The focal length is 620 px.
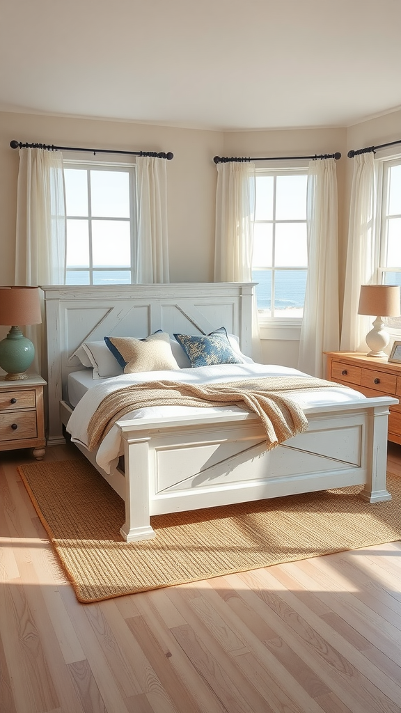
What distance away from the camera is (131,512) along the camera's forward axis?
305cm

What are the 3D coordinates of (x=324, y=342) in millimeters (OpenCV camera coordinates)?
(1099, -120, 5512)

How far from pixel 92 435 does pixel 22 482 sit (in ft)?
2.90

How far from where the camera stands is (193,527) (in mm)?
3273

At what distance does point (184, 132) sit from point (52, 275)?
1.72 metres

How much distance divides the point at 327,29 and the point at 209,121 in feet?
6.79

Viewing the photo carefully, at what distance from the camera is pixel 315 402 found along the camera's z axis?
137 inches

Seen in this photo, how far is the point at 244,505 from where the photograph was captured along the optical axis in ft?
11.7

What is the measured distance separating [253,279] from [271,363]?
79 centimetres

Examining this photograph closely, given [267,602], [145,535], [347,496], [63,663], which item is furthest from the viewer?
[347,496]

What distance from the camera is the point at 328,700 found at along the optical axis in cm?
191

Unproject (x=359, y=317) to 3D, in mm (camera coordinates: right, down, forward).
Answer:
(1356, -329, 5309)

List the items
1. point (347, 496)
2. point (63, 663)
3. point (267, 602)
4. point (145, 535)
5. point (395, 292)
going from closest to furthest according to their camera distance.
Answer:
point (63, 663), point (267, 602), point (145, 535), point (347, 496), point (395, 292)

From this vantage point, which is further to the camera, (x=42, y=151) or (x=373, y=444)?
(x=42, y=151)

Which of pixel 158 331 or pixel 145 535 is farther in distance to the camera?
pixel 158 331

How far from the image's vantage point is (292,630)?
7.56 feet

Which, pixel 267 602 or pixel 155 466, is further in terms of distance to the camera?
pixel 155 466

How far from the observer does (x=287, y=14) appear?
3.06 m

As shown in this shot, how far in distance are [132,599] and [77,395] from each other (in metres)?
2.09

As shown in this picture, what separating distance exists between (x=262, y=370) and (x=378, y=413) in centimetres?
102

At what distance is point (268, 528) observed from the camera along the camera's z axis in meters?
3.24

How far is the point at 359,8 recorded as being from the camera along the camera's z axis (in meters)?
3.00

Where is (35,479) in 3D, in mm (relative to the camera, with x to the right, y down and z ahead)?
(-1063, 790, 4004)
